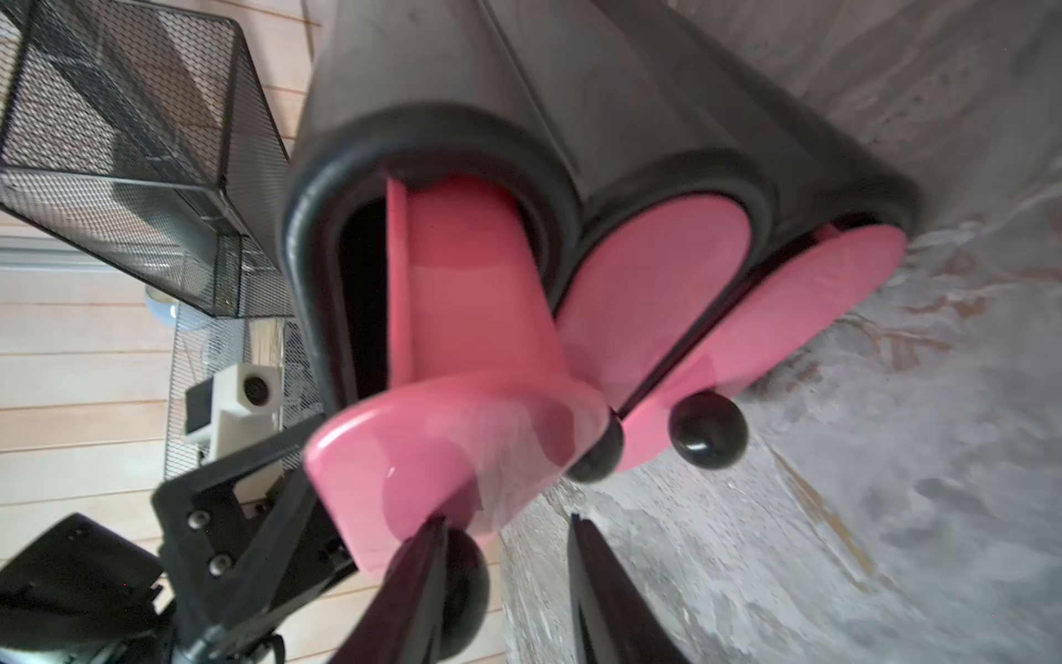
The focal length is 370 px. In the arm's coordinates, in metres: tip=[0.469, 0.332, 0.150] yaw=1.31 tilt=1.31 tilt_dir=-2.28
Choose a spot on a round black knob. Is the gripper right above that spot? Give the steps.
Round black knob: at (706, 423)
Going straight down, the gripper lands at: (875, 478)
Error right in the picture: about -0.034 m
Error up in the picture: about 0.013 m
Picture right, in the arm's axes = (cos(yaw), sin(yaw)) = (cos(1.31), sin(1.31)) = (0.258, 0.966)
Picture up, in the arm's axes = (-sin(yaw), cos(yaw)) = (-0.966, 0.258)
Move = error right * picture right + error up * picture up = -0.034 * (0.258, 0.966) + 0.013 * (-0.966, 0.258) = (-0.021, -0.029) m
New position = tip + move = (0.469, 0.332) + (-0.021, -0.029) = (0.448, 0.303) m
Distance to move = sqrt((-0.021)^2 + (-0.029)^2) = 0.036 m
Lined up (within 0.02 m)? 0.036 >= 0.02, so no
